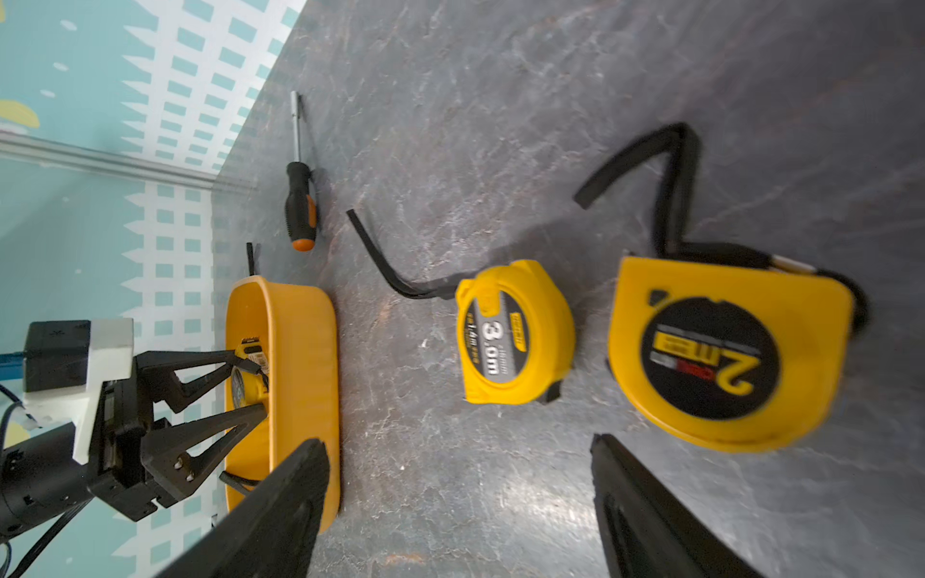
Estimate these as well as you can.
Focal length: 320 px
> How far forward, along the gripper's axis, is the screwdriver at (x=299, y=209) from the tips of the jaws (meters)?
0.274
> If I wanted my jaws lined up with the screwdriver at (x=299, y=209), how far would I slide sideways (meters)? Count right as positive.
-0.168
